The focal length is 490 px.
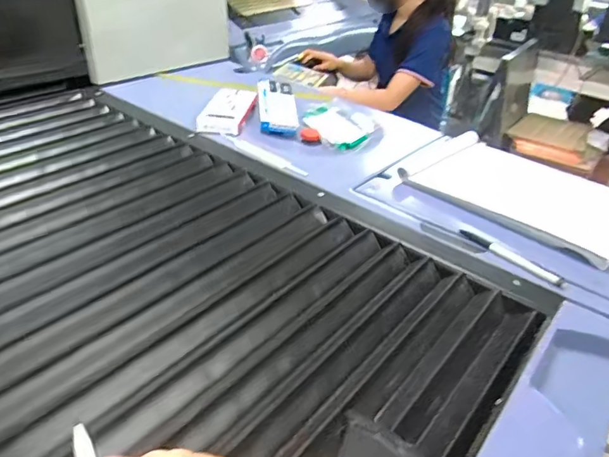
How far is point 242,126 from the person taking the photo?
0.856 metres

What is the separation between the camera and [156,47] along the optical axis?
1036 mm

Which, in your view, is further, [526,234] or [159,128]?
[159,128]

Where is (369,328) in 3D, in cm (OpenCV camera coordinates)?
(6.6, 10.1, 49.5)

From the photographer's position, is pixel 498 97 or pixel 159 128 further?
pixel 498 97

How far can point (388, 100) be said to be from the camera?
1.532 m

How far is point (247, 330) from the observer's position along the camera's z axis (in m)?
0.482

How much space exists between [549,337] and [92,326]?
1.474 feet

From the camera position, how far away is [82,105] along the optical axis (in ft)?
2.964

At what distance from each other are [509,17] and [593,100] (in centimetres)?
61.9

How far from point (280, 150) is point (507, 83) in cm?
150.5

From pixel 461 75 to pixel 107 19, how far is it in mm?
2111

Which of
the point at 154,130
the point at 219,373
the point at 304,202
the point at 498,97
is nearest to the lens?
the point at 219,373

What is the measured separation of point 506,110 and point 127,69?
5.425 ft

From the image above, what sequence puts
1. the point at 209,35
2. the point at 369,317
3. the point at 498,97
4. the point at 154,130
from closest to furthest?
1. the point at 369,317
2. the point at 154,130
3. the point at 209,35
4. the point at 498,97

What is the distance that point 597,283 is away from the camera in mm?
561

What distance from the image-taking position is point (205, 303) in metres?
0.507

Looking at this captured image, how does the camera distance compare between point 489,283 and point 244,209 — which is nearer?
point 489,283

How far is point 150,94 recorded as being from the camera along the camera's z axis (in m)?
0.966

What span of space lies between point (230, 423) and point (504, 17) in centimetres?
250.5

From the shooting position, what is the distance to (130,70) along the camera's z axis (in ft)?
3.282

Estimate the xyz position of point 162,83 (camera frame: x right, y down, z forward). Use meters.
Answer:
(-0.294, -0.299, 1.015)

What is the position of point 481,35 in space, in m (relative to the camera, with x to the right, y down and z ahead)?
(0.842, -0.918, 2.333)
